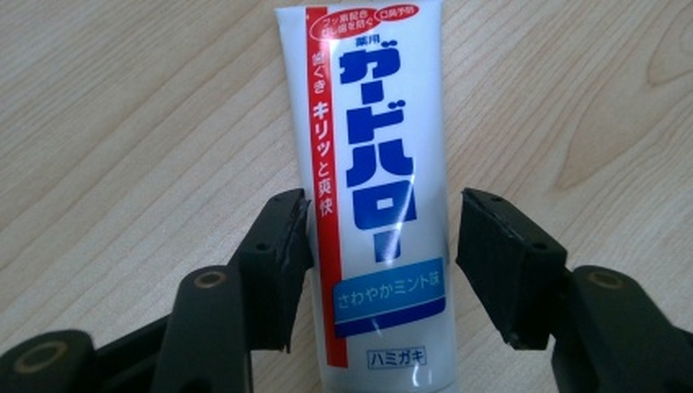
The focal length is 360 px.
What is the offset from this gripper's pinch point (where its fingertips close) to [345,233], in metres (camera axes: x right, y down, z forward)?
(-0.010, 0.003, -0.015)

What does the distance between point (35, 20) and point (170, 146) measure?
0.073 meters

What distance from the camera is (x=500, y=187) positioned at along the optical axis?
0.132 meters

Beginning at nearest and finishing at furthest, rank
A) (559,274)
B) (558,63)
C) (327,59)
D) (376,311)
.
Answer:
(559,274), (376,311), (327,59), (558,63)

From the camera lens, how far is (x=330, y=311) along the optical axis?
0.301ft

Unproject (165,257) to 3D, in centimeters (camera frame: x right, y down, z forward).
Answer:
(-6.6, 2.2, 12.8)

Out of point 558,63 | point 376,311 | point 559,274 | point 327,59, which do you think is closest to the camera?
point 559,274

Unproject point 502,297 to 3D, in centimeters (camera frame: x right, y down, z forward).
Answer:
(3.4, 2.2, 7.8)

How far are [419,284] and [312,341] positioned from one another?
0.174 feet

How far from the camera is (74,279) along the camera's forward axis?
12.7 centimetres

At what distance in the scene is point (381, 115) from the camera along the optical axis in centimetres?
10.9

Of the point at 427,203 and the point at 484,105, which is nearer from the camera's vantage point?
the point at 427,203

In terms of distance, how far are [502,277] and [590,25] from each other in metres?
0.122

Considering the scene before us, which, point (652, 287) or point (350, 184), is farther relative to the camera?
point (652, 287)

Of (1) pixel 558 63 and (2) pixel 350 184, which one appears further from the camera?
(1) pixel 558 63

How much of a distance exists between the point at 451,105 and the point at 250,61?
79 millimetres

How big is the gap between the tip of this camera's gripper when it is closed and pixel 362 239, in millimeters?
18

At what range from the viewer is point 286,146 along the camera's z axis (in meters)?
0.133

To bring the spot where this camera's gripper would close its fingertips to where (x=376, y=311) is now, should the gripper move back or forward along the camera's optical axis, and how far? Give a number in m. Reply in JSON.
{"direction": "back", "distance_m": 0.021}

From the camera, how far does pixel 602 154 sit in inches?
5.25

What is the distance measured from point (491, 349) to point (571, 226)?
0.054m

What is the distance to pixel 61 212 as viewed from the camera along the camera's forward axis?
0.424ft

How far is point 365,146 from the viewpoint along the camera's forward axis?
0.106 meters

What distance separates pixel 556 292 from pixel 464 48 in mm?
102

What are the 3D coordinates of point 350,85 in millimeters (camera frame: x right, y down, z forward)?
(1, -35, 112)

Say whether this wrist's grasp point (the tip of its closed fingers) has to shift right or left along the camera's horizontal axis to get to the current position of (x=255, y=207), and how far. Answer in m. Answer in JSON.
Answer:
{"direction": "left", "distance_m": 0.043}

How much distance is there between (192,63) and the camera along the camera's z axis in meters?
0.135
